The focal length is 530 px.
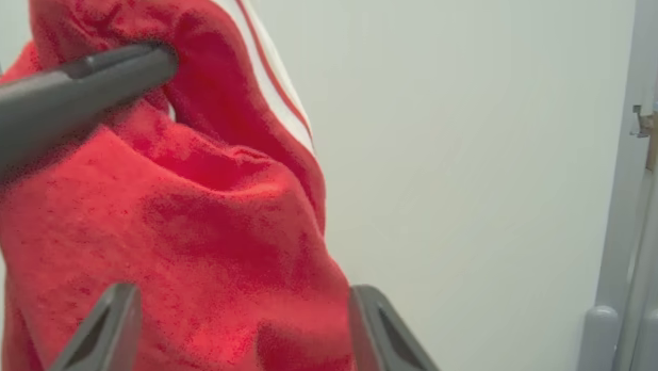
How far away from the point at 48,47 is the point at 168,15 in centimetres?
3.3

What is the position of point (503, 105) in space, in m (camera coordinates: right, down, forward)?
(0.213, -0.097, 0.734)

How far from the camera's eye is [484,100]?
0.737m

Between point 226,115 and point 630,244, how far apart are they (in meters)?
0.727

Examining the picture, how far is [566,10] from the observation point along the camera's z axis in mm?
697

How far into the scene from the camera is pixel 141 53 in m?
0.133

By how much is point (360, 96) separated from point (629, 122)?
32.0 cm

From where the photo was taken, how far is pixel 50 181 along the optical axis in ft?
0.381

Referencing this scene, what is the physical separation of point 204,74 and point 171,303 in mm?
62

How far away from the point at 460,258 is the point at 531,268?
91 mm

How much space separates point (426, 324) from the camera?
2.702ft

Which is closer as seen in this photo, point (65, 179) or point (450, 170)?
point (65, 179)

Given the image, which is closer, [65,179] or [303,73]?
[65,179]

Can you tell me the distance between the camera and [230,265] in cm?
13.4

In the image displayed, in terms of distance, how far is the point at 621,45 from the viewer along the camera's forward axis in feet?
2.277

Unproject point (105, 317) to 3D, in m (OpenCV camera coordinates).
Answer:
(-0.040, 0.024, 0.088)

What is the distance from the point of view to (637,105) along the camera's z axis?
2.313 feet

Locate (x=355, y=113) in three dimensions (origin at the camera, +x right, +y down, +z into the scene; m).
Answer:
(0.032, -0.098, 0.774)

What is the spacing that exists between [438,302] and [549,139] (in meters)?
0.268

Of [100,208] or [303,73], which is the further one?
[303,73]

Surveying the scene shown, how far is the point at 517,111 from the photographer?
0.733 meters
